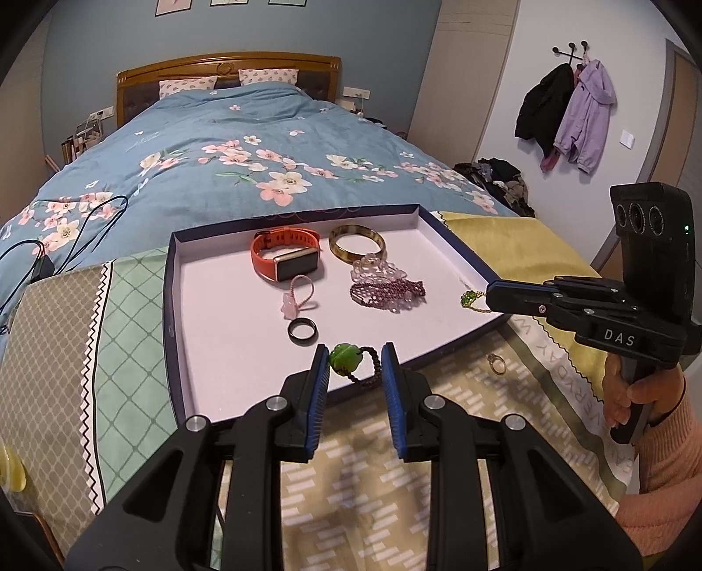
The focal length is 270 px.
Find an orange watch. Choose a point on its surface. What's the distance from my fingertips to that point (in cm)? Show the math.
Where the fingertips would meet: pixel (353, 353), depth ≈ 13.1 cm
Orange watch: pixel (281, 268), depth ≈ 22.4 cm
Forward = object depth - fingertip depth = 22.4 - 13.1 = 9.3 cm
Right of the fingertips ≈ -6.1 cm
Down from the fingertips ≈ -4.7 cm
Distance = √(forward² + right² + down²) = √(9.3² + (-6.1)² + (-4.7)²) = 12.1 cm
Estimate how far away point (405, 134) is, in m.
2.448
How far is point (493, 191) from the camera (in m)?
1.445
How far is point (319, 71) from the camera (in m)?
1.631
